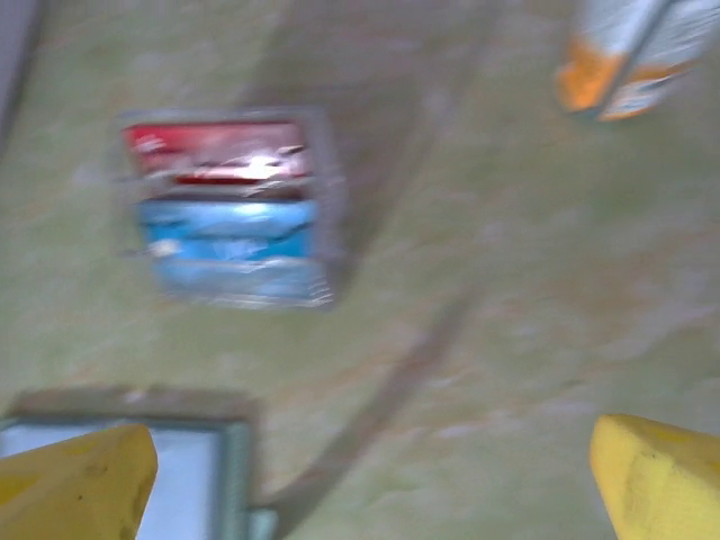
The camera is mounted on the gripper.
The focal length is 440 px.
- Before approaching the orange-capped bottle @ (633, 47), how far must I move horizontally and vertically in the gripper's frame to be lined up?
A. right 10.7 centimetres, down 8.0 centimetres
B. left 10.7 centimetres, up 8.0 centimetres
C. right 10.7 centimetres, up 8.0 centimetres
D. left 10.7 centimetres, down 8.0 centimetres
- C
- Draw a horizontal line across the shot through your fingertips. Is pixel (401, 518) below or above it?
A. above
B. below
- B
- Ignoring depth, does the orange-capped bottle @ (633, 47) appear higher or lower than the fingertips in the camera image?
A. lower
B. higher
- B
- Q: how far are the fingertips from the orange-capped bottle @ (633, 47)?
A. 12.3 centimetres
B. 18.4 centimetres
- B
